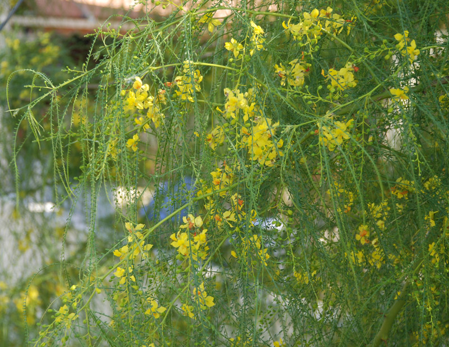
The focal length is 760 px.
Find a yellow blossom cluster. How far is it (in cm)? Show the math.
Position in the image: (317, 24)
Endpoints: (284, 28), (354, 18)
Apparent size = √((354 - 284)² + (28 - 18)²) = 71 px
Actual size ≈ 10.5 cm
Distance from the camera = focal length · actual size / apparent size = 760 · 10.5 / 71 = 112.4 cm
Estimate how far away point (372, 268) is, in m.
1.32
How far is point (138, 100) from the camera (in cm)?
108.2
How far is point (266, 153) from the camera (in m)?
1.08
